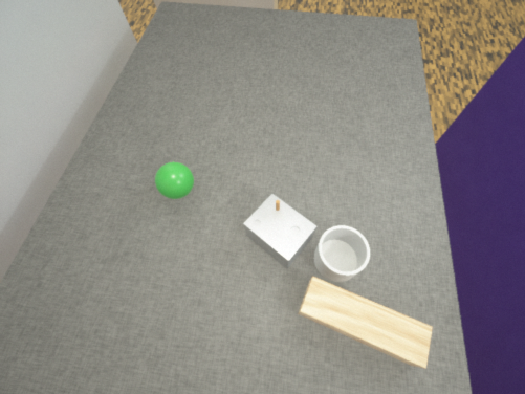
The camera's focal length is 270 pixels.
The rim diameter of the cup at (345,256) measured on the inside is 6 cm.
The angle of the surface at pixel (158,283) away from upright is 90 degrees.
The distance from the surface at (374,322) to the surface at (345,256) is 10 cm.
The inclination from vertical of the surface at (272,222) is 90 degrees.
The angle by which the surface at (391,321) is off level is 0 degrees.
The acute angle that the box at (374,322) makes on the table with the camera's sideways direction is 24 degrees.
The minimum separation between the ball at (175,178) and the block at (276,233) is 11 cm.
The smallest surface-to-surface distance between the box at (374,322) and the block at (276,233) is 3 cm.
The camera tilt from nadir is 28 degrees.
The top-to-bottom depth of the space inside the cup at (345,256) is 5 cm.
